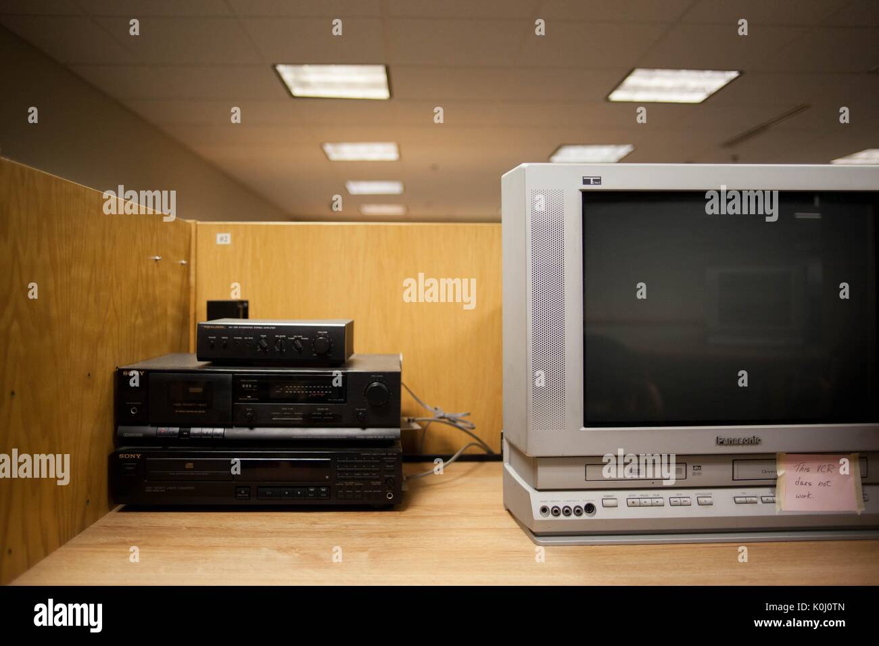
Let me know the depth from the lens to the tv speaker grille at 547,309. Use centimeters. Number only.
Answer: 72.9
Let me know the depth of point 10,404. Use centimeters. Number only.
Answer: 64.3
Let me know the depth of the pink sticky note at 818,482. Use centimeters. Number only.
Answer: 75.2
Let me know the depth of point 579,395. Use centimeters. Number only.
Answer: 73.2
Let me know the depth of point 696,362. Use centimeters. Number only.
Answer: 75.4
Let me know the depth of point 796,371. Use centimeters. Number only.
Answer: 75.1
